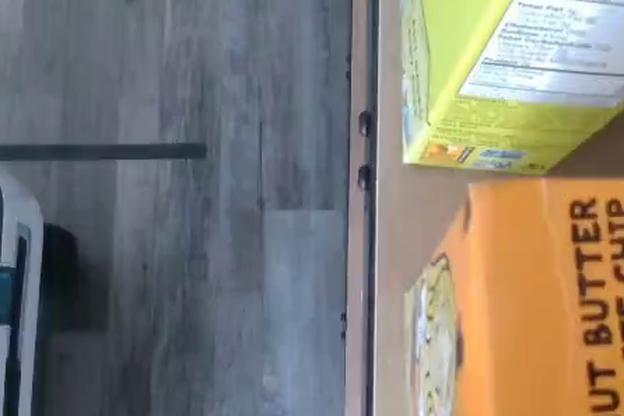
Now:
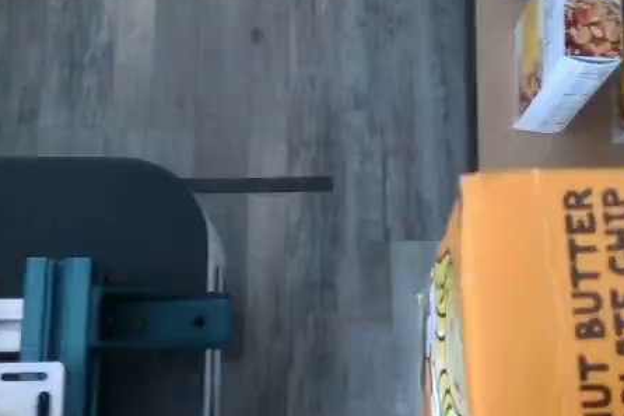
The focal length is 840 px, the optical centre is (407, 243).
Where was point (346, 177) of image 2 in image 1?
[220, 143]
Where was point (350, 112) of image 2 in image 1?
[226, 77]
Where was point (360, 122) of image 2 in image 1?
[236, 87]
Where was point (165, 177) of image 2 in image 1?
out of view
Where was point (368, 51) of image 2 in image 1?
[248, 12]
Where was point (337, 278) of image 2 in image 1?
[208, 247]
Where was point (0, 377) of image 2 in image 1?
out of view
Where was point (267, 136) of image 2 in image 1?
[139, 101]
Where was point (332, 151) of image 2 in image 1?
[206, 117]
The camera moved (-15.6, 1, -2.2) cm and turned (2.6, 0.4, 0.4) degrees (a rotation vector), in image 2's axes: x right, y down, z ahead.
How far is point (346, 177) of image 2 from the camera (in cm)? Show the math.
Same point in image 1: (220, 143)
Lens distortion: small
Without the rotation = (220, 143) rotated by (-2.6, -0.4, -0.4) degrees = (214, 183)
Disparity in x = 214 - 346 = -132 px
Pixels from centre = 214 - 407 = -193 px
Depth = (focal length * move right - pixels from centre * move ahead) / disparity = (840 * (-15.6) - (-193) * (-2.2)) / (-132) = (-13104 - 424.6) / (-132) = -13528.6 / (-132) = 102.5 cm
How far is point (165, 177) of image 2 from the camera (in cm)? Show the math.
Same point in image 1: out of view, so can't triangulate
Depth: about 68.2 cm
